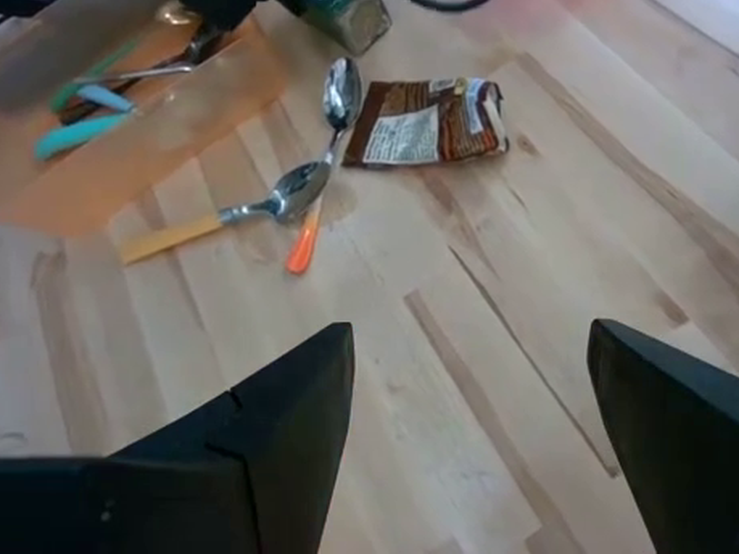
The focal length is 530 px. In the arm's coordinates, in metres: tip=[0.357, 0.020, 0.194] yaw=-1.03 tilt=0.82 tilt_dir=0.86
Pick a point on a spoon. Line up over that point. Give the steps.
Spoon: pixel (342, 97)
Going straight down, the gripper lands at: (570, 435)
Error right in the picture ~ -0.143 m
Error up in the picture ~ 0.244 m
Picture right, in the arm's axes = (cos(yaw), sin(yaw)) = (cos(-1.03), sin(-1.03)) = (0.515, -0.857)
Picture up, in the arm's axes = (-sin(yaw), cos(yaw)) = (0.857, 0.515)
Move = error right * picture right + error up * picture up = -0.143 * (0.515, -0.857) + 0.244 * (0.857, 0.515) = (0.135, 0.248) m
Goal = tip + move = (0.357, 0.020) + (0.135, 0.248) = (0.492, 0.268) m
Length of the move = sqrt(0.135**2 + 0.248**2) = 0.282 m
Lined up already (within 0.02 m)? 0.282 >= 0.02, so no
